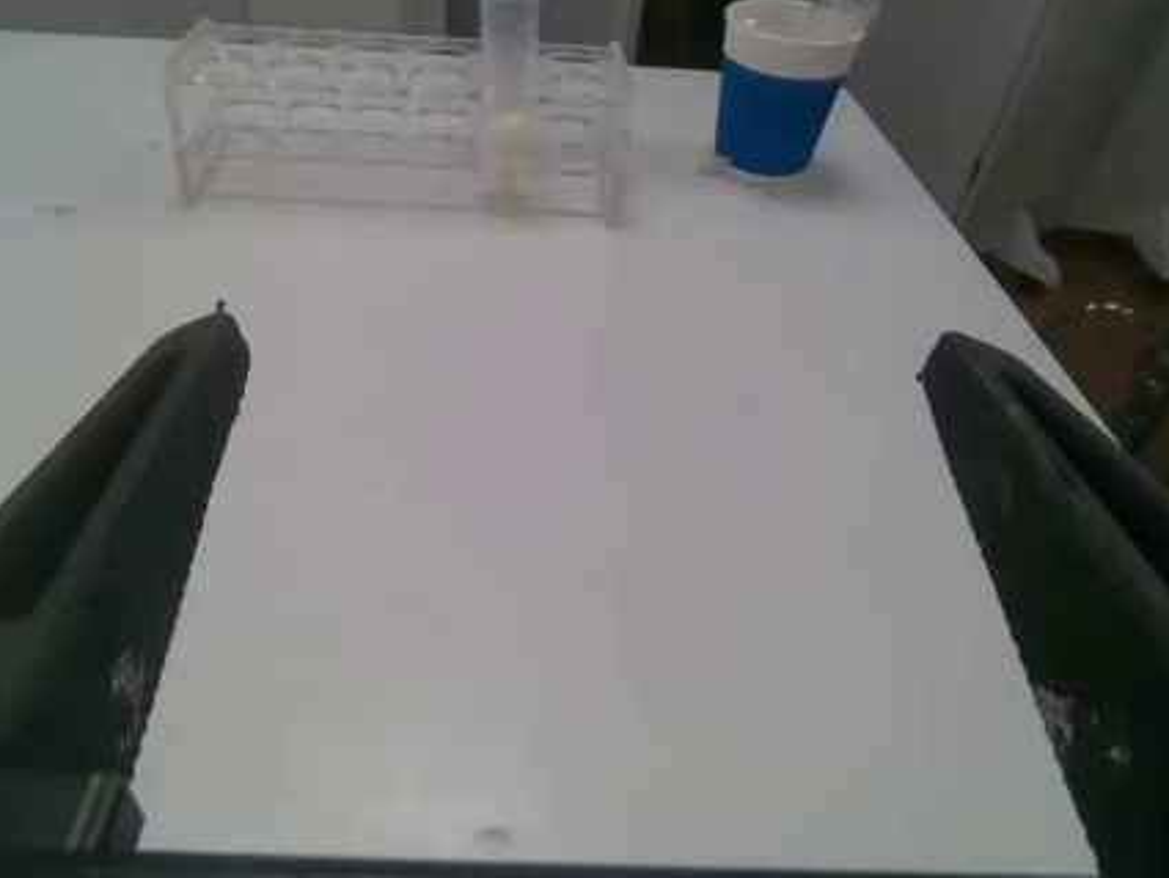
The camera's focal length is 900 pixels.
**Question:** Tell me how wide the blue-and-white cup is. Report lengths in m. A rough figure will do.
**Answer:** 0.06 m

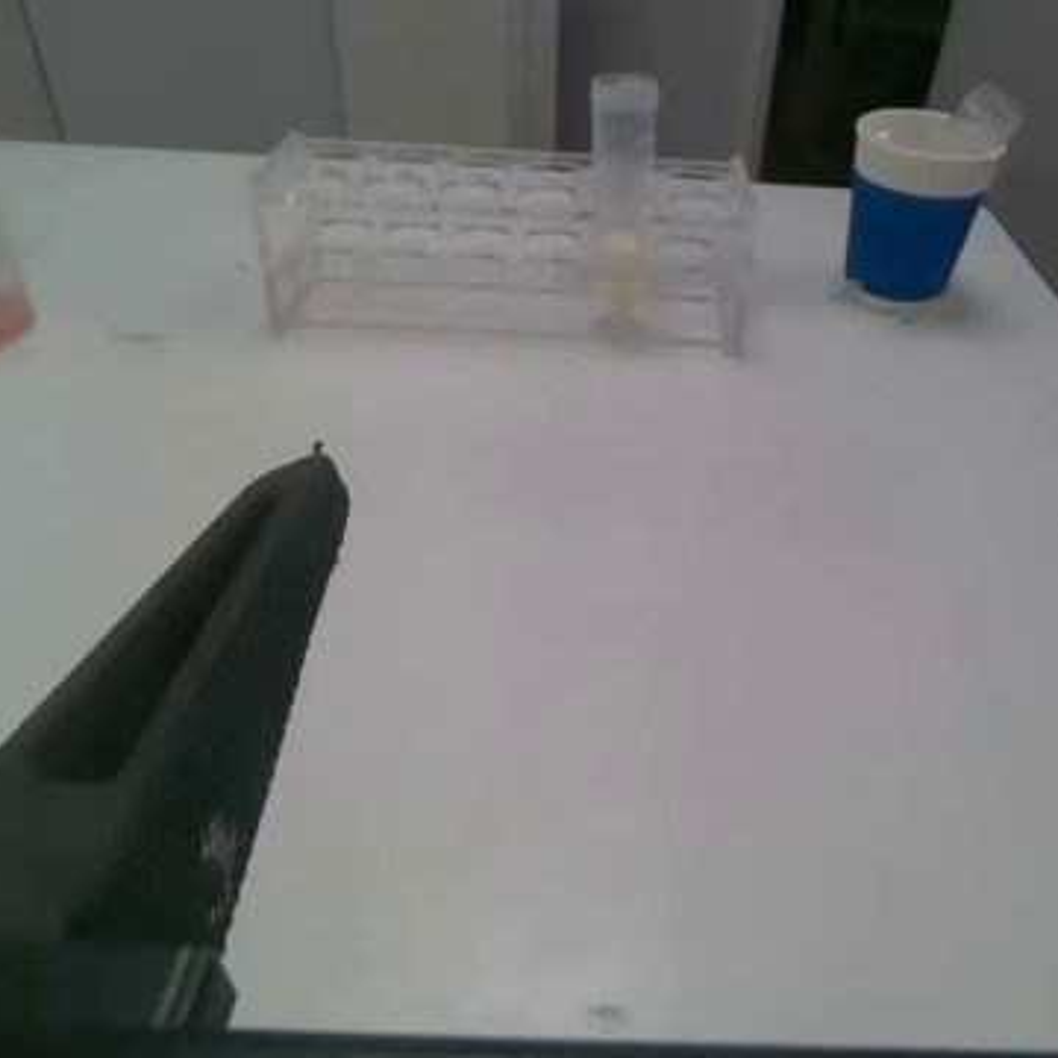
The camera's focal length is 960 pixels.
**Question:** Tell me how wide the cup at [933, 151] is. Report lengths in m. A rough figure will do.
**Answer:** 0.06 m

